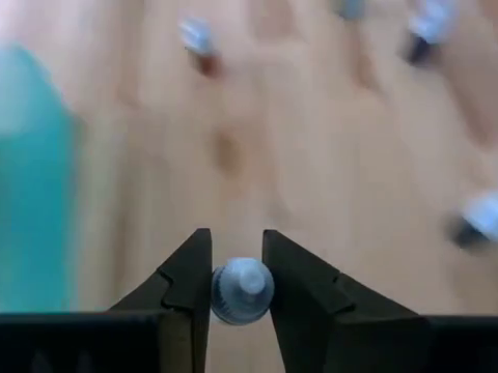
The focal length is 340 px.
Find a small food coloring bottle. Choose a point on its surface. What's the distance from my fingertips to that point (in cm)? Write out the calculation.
Where the fingertips would meet: at (243, 248), depth ≈ 11.0 cm
Small food coloring bottle: at (241, 290), depth ≈ 8.4 cm
Ahead = object depth − fingertip depth = 8.4 − 11.0 = -2.6 cm
Right of the fingertips ≈ -0.3 cm
Down from the fingertips ≈ 0.6 cm
Straight-line distance = √(ahead² + right² + down²) = √((-2.6)² + (-0.3)² + 0.6²) = 2.7 cm
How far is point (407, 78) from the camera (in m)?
0.24
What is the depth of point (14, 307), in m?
0.22
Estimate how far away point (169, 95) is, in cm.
27.4
